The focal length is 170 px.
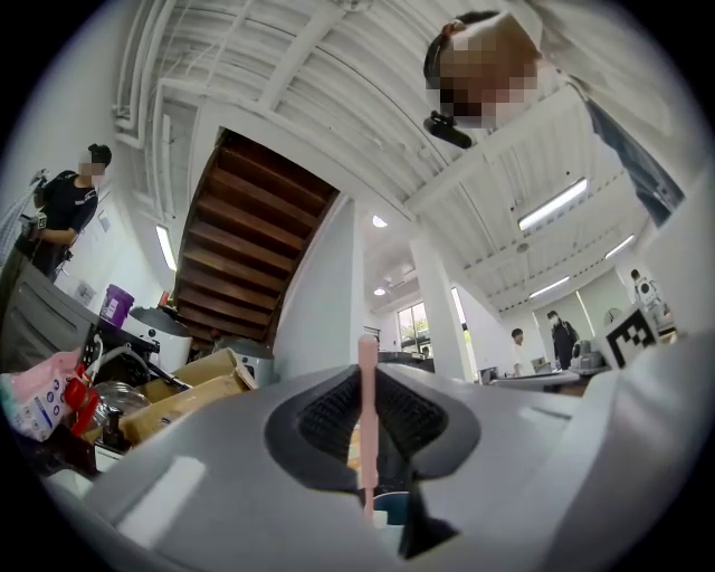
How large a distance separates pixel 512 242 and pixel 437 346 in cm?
236.5

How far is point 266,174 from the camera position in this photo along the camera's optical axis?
122.4cm

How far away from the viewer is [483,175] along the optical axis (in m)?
1.363

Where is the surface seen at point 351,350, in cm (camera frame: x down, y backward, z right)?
(32.0, -79.2, -3.8)

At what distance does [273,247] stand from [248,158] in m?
0.891

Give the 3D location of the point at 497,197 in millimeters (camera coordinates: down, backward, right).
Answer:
(-1053, -1541, 1657)

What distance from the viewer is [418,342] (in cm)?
534.2

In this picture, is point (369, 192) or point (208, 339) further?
point (208, 339)

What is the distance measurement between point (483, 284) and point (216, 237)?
447.4 cm

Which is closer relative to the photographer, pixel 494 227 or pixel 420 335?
pixel 494 227

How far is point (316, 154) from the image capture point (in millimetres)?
1102

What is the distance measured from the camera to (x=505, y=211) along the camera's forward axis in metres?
1.689

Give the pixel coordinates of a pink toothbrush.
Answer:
(368, 381)

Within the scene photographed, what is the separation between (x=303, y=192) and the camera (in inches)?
55.63

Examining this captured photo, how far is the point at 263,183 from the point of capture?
129.4 cm

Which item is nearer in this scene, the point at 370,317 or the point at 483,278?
the point at 483,278

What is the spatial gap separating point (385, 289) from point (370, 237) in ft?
8.582

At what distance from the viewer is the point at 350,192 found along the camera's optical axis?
4.591 feet
